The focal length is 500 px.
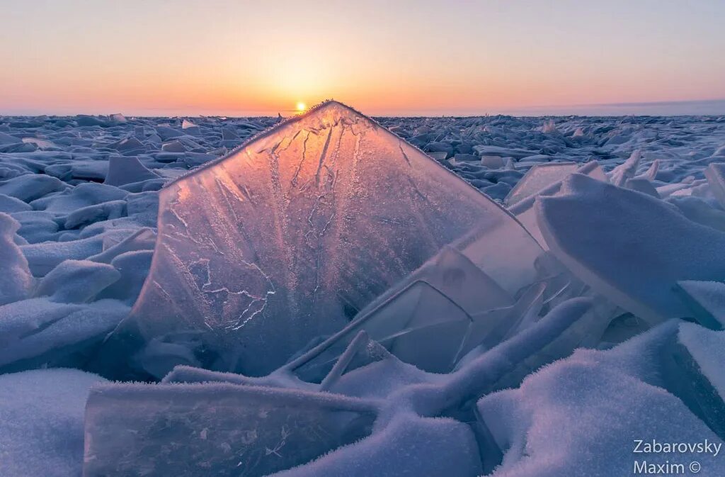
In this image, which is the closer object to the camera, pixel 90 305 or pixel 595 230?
pixel 595 230

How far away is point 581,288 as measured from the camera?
1.01 metres

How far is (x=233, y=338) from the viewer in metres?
0.99

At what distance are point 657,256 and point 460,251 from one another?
366 mm

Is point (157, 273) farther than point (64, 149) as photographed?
No

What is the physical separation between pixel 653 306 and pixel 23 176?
349 cm

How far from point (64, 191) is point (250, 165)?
2.45 meters

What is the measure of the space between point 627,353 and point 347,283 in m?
0.50

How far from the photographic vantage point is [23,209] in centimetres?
256

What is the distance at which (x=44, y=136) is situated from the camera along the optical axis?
21.1ft

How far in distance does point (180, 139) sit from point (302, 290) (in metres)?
5.56

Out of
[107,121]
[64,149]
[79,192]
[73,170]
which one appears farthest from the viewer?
[107,121]

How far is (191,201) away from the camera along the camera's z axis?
3.43 ft

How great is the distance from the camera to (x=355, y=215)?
101 centimetres

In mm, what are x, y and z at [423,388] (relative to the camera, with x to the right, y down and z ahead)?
(94, 232, 777)

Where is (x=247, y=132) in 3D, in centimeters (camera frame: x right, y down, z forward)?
(-205, -189, 893)

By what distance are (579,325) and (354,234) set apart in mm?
446

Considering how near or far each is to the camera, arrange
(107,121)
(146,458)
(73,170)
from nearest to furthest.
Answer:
(146,458) → (73,170) → (107,121)

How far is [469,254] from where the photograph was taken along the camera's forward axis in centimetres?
105

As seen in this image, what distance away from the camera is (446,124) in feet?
40.2

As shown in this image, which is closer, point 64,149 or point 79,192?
point 79,192

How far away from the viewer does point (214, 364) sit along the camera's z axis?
995 mm

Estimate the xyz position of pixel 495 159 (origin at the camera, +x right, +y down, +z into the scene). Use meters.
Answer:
(1.11, -0.66, 4.19)
